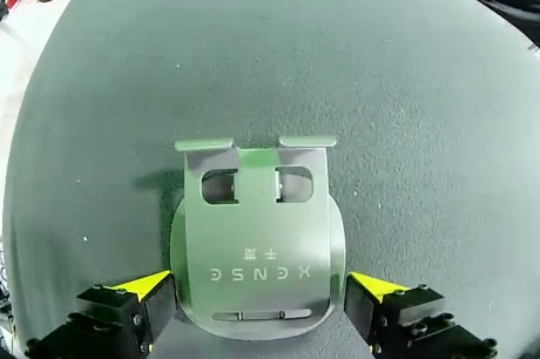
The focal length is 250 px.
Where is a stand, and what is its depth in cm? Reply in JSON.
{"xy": [254, 246], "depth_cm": 9.5}
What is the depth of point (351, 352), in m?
0.109
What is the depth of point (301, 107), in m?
0.119
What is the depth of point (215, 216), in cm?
9.6
